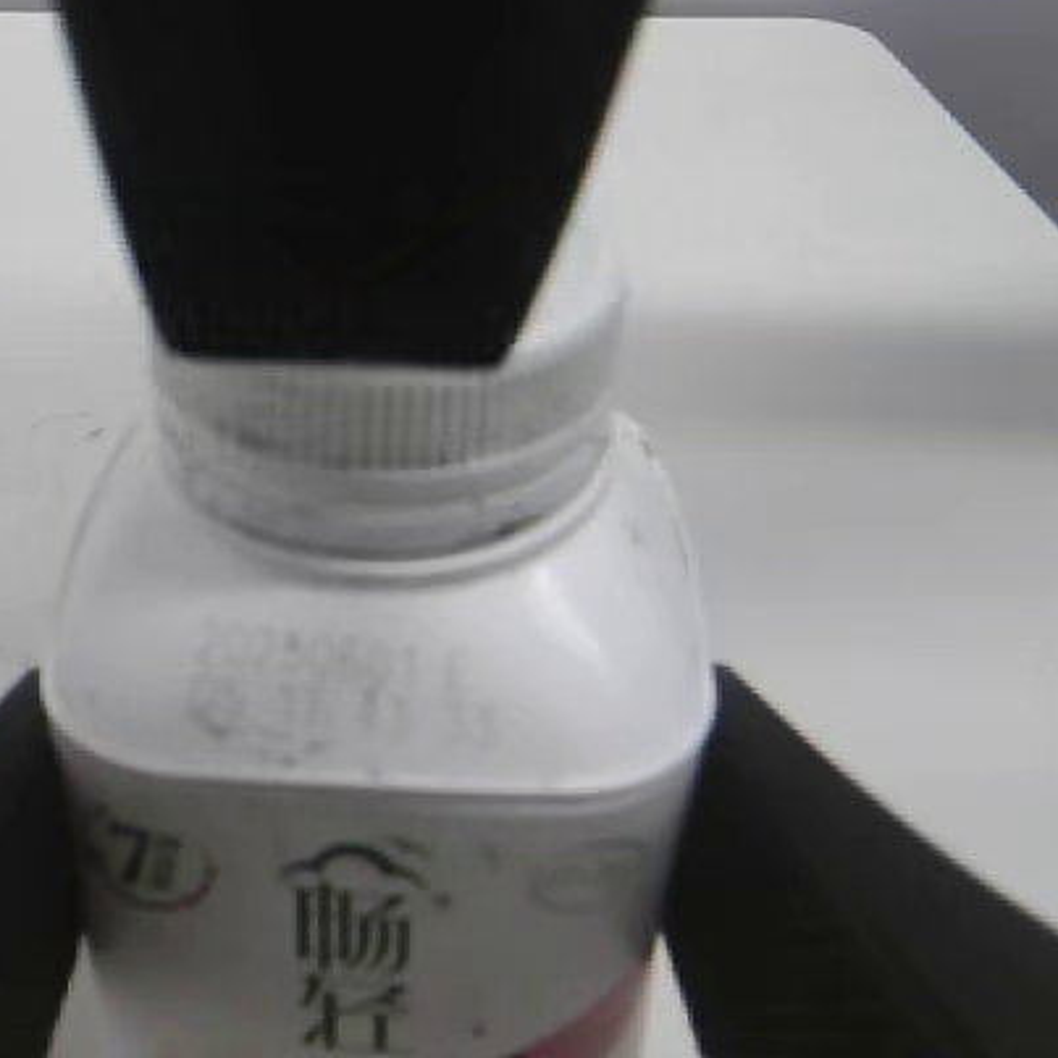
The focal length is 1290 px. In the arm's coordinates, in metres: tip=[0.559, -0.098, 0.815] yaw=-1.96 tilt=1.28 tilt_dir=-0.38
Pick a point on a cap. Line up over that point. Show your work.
Cap: at (384, 442)
Where the gripper would land: (376, 766)
Error right in the image ≈ 0.002 m
Error up in the image ≈ -0.001 m
Image right, in the arm's axes = (cos(yaw), sin(yaw)) = (cos(-1.96), sin(-1.96)) = (-0.379, -0.925)
Image up, in the arm's axes = (-sin(yaw), cos(yaw)) = (0.925, -0.379)
Move = error right × image right + error up × image up = 0.002 × (-0.379, -0.925) + (-0.001) × (0.925, -0.379) = (-0.002, -0.001) m
Goal = tip + move = (0.559, -0.098) + (-0.002, -0.001) = (0.557, -0.099) m
Distance to move = √((-0.002)² + (-0.001)²) = 0.002 m
Lined up to begin with (within 0.02 m)? 0.002 < 0.02, so yes
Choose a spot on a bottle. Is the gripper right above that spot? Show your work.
Bottle: at (374, 770)
Where the gripper would land: (376, 766)
Error right in the image ≈ 0.000 m
Error up in the image ≈ -0.014 m
Image right, in the arm's axes = (cos(yaw), sin(yaw)) = (cos(-1.96), sin(-1.96)) = (-0.379, -0.925)
Image up, in the arm's axes = (-sin(yaw), cos(yaw)) = (0.925, -0.379)
Move = error right × image right + error up × image up = 0.000 × (-0.379, -0.925) + (-0.014) × (0.925, -0.379) = (-0.013, 0.005) m
Goal = tip + move = (0.559, -0.098) + (-0.013, 0.005) = (0.546, -0.093) m
Distance to move = √((-0.013)² + 0.005²) = 0.014 m
Lined up (within 0.02 m)? 0.014 < 0.02, so yes
